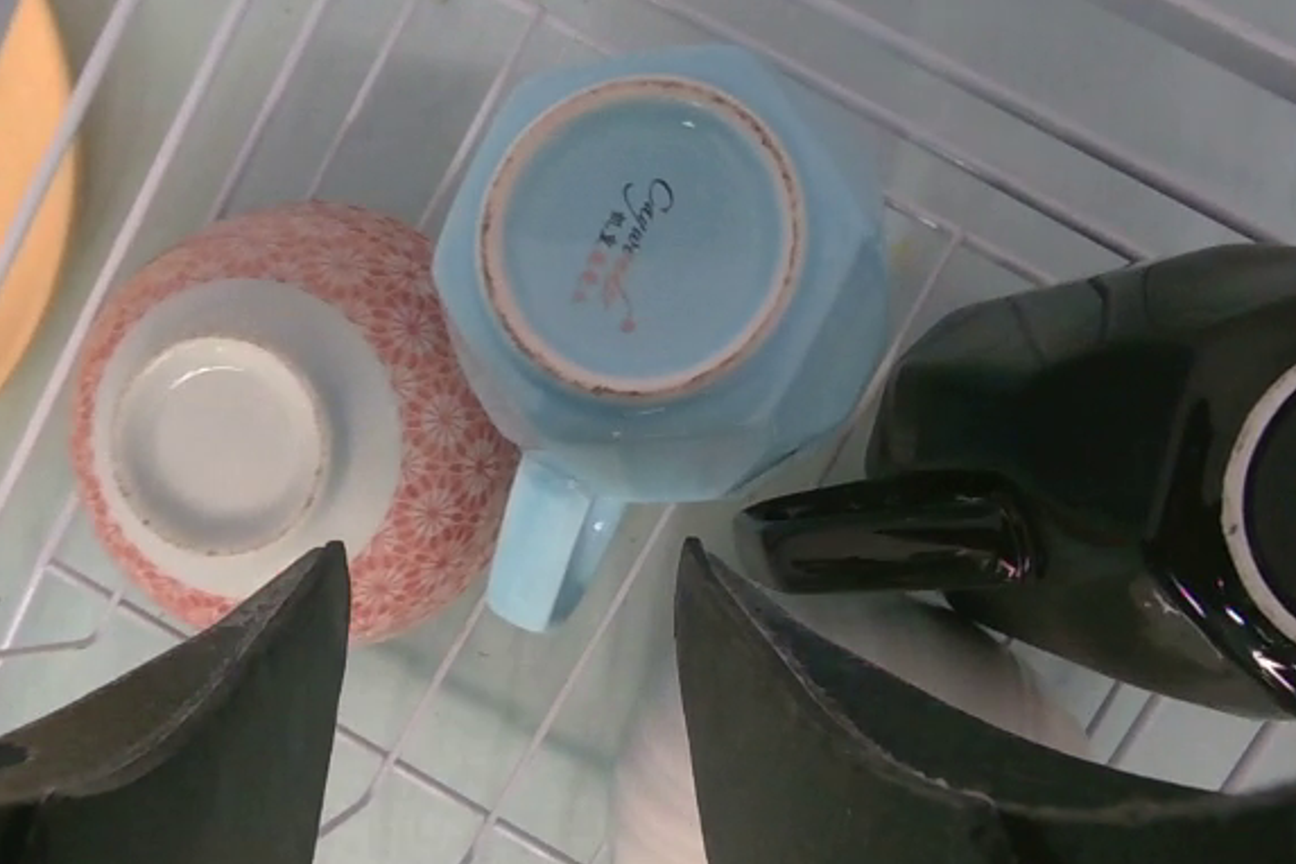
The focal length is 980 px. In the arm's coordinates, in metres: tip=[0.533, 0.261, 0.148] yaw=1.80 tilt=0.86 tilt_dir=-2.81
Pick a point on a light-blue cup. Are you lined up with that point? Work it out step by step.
Light-blue cup: at (661, 263)
Where the gripper would land if lowered vertically: (537, 540)
Offset right in the picture: about 0.023 m
Offset up in the picture: about 0.046 m
Picture right, in the arm's axes = (cos(yaw), sin(yaw)) = (cos(1.80), sin(1.80)) = (-0.227, 0.974)
Picture up, in the arm's axes = (-sin(yaw), cos(yaw)) = (-0.974, -0.227)
Move = offset right * picture right + offset up * picture up = 0.023 * (-0.227, 0.974) + 0.046 * (-0.974, -0.227) = (-0.050, 0.012) m
Target = tip + move = (0.533, 0.261) + (-0.050, 0.012) = (0.483, 0.273) m
Distance to move = sqrt((-0.050)^2 + 0.012^2) = 0.051 m
Lined up (within 0.02 m)? 0.051 >= 0.02, so no
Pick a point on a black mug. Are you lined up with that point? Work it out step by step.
Black mug: at (1168, 462)
Where the gripper would land if lowered vertically: (537, 540)
Offset right in the picture: about 0.094 m
Offset up in the picture: about 0.017 m
Picture right, in the arm's axes = (cos(yaw), sin(yaw)) = (cos(1.80), sin(1.80)) = (-0.227, 0.974)
Picture up, in the arm's axes = (-sin(yaw), cos(yaw)) = (-0.974, -0.227)
Move = offset right * picture right + offset up * picture up = 0.094 * (-0.227, 0.974) + 0.017 * (-0.974, -0.227) = (-0.038, 0.088) m
Target = tip + move = (0.533, 0.261) + (-0.038, 0.088) = (0.495, 0.349) m
Distance to move = sqrt((-0.038)^2 + 0.088^2) = 0.096 m
Lined up (within 0.02 m)? 0.096 >= 0.02, so no
